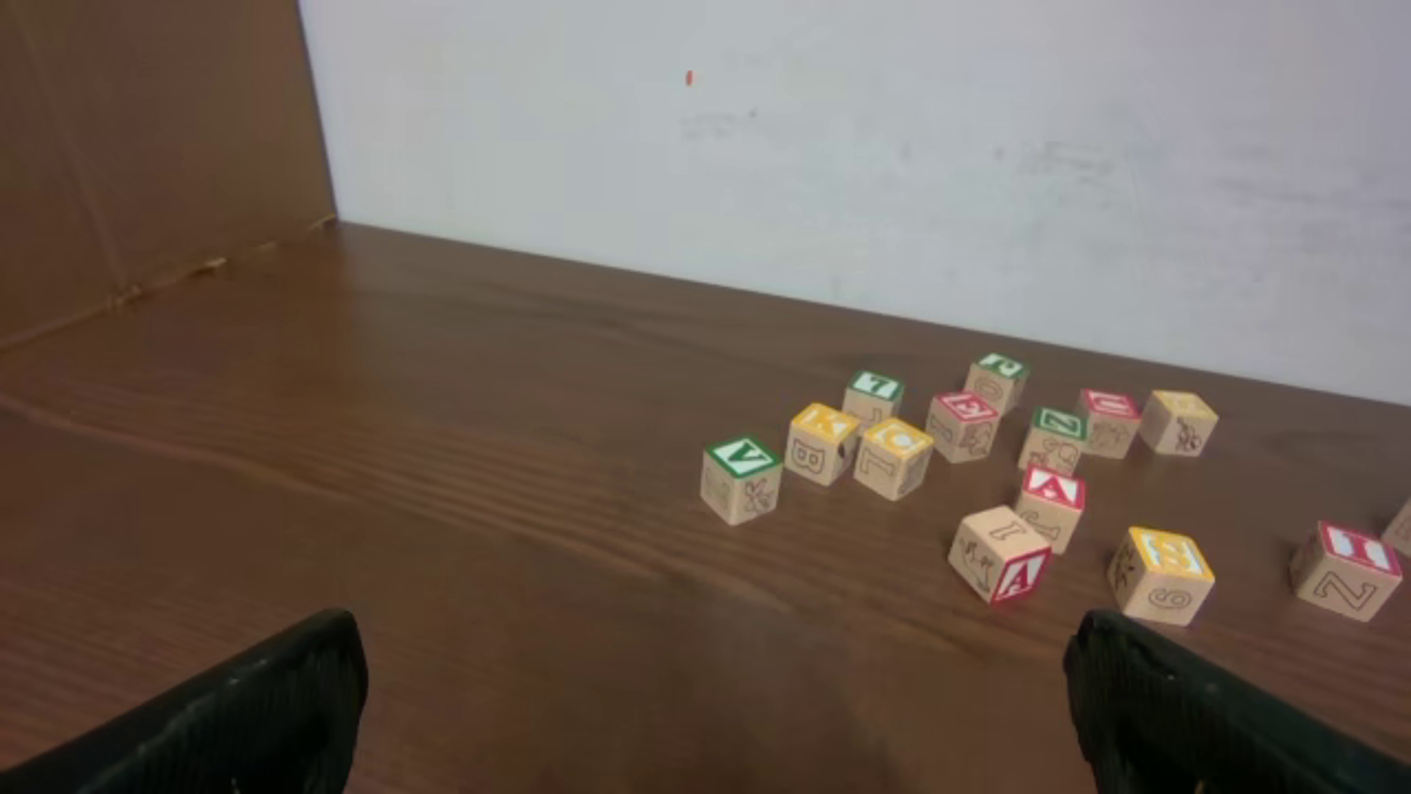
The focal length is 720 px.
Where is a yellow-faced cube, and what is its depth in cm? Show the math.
Position in the image: (1178, 417)
Edges: (1175, 452), (1182, 393)
Apparent span = sqrt((1182 - 1175)^2 + (452 - 393)^2) = 59 px
True span ≈ 3.8 cm
Depth = focal length * true span / apparent span = 720 * 3.8 / 59 = 46.4 cm
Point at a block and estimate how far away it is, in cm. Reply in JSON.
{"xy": [1158, 572], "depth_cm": 31.6}
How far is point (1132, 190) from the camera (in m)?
0.52
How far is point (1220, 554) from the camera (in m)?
0.38
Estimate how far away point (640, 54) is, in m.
0.56
